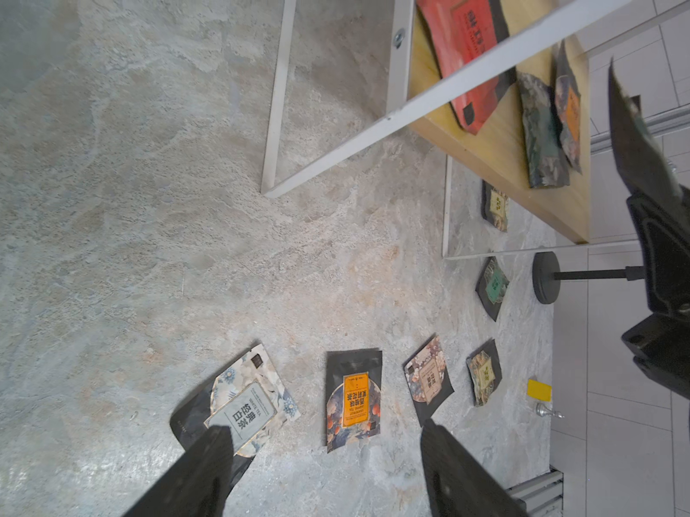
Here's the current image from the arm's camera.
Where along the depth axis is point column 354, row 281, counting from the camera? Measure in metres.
0.322 m
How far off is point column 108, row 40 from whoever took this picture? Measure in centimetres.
19.9 cm
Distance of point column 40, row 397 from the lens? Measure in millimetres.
161 mm
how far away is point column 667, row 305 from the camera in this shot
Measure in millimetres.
182 mm
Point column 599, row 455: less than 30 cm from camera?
no
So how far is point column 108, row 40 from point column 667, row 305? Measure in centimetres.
39.5 cm
